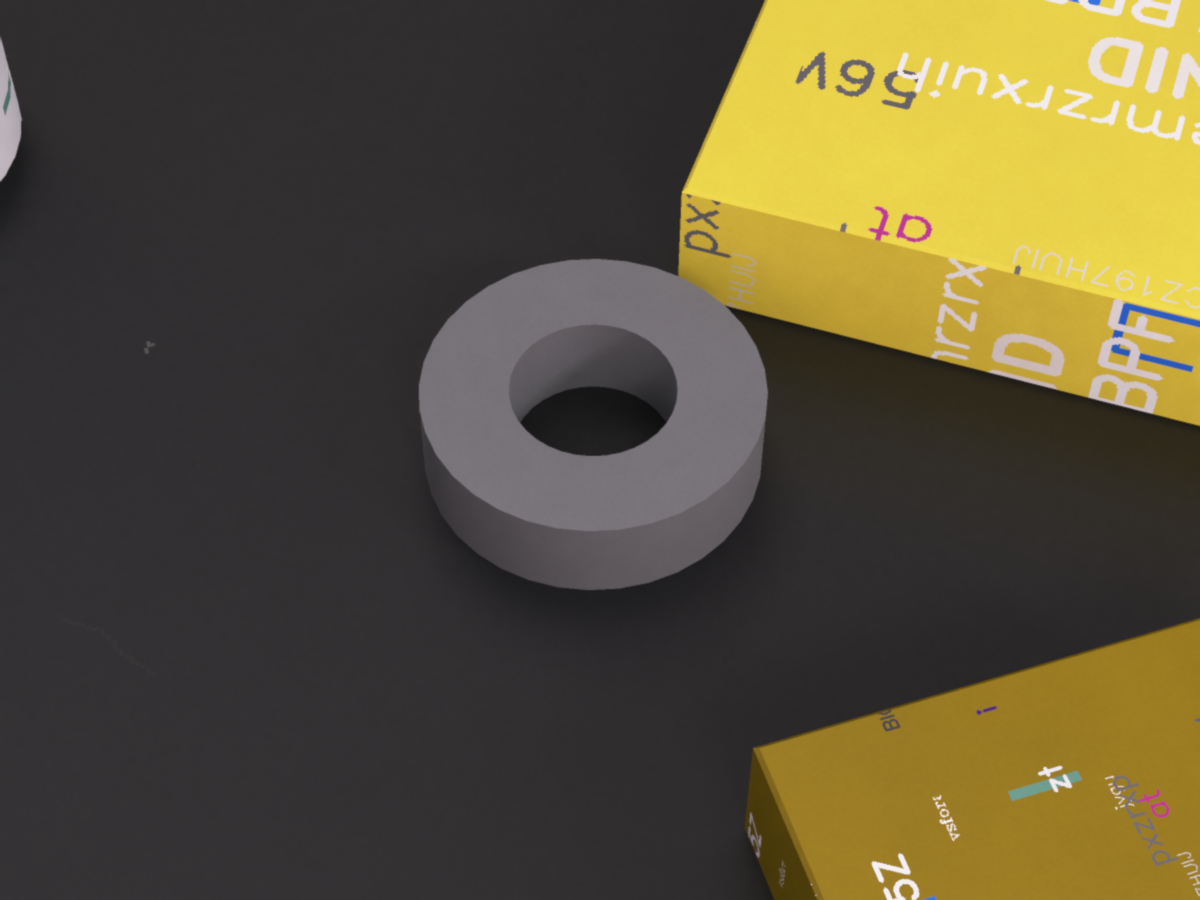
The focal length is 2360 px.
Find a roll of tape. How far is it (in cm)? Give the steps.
Position in the image: (593, 498)
Opposite edges: (421, 424), (764, 424)
Apparent span = 764 − 421 = 343 px
Real span ≈ 6.4 cm
Depth = focal length × real span / apparent span = 2360 × 6.4 / 343 = 44.0 cm
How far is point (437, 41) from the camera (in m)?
0.533
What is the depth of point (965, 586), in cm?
44.3
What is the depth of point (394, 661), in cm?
43.3
